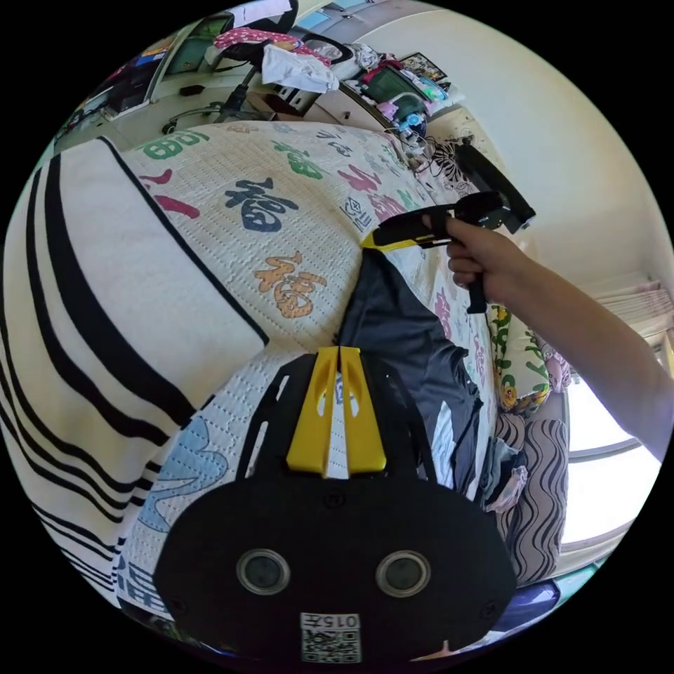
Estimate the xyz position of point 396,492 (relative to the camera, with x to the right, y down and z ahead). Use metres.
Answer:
(0.017, 0.043, 0.047)

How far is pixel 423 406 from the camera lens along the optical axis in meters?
0.316

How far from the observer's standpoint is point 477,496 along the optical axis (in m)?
0.584

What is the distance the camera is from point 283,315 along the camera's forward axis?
17.8 cm

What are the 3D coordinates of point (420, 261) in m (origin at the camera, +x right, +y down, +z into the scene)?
(0.188, -0.192, 0.415)

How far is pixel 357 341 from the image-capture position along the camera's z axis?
0.231 meters

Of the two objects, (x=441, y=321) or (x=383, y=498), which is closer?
(x=383, y=498)

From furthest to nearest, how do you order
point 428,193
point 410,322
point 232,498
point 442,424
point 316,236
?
1. point 428,193
2. point 442,424
3. point 410,322
4. point 316,236
5. point 232,498

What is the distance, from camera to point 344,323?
0.219 metres

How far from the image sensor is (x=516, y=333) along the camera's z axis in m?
0.899

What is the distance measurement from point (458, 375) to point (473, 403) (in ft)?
0.517

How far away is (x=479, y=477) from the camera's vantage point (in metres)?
0.607

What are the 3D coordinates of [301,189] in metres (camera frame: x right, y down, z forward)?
(-0.053, -0.217, 0.224)

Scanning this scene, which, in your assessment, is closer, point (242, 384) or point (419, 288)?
point (242, 384)

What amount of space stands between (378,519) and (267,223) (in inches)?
9.65

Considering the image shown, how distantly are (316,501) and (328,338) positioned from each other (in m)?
0.167

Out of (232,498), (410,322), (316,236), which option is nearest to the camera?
(232,498)

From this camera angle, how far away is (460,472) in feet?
1.318

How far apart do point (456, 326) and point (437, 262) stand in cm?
19.0

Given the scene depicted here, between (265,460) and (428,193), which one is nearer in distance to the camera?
(265,460)

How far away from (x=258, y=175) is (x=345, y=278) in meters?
0.181

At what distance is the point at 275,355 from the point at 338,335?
7.4 centimetres

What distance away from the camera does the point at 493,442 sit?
0.742 metres
